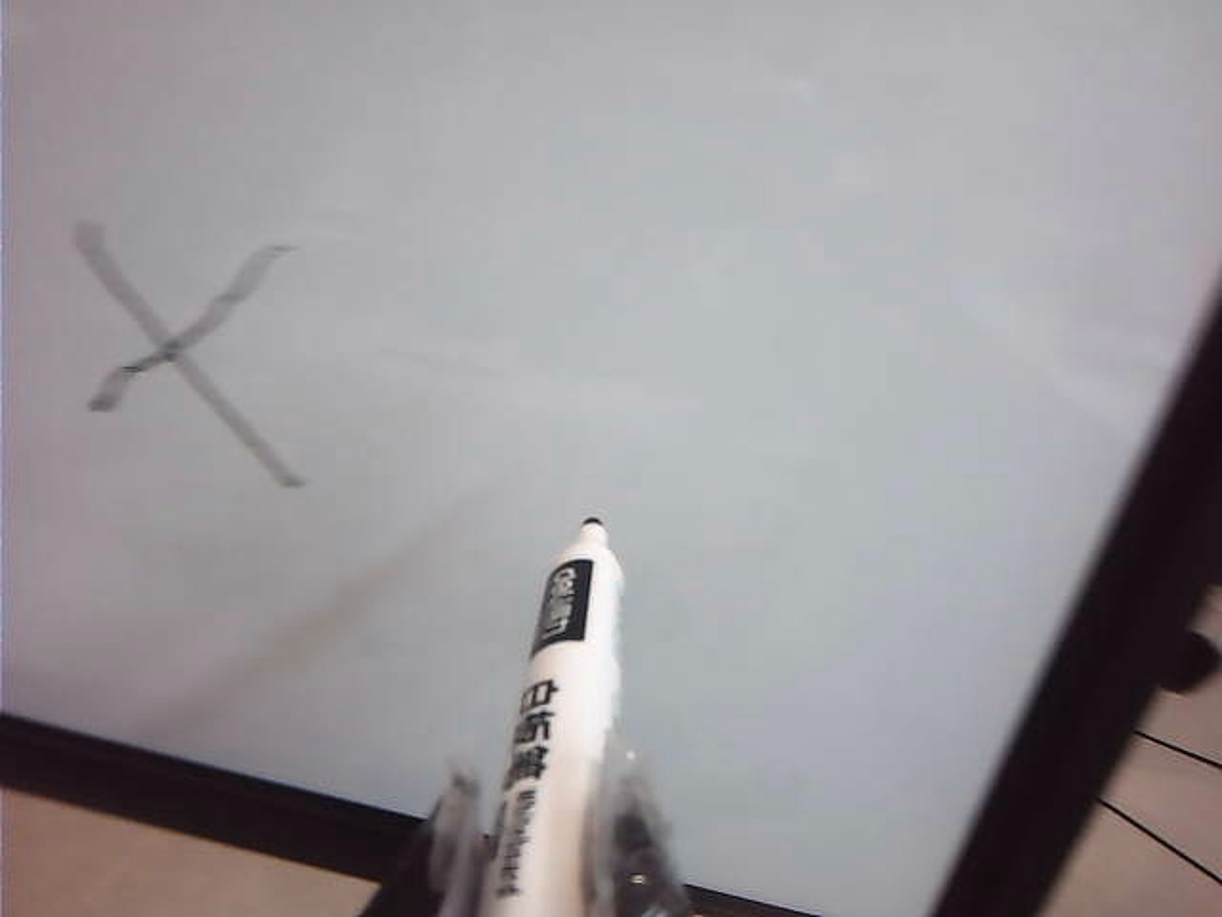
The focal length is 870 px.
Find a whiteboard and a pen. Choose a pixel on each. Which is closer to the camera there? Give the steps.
Whiteboard: pixel (800, 285), depth ≈ 29.7 cm
Pen: pixel (562, 707), depth ≈ 11.6 cm
Comparison: 11.6 < 29.7
Closer to the camera: pen
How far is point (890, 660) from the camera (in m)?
0.343
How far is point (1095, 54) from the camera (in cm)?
26.0
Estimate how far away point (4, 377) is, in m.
0.373
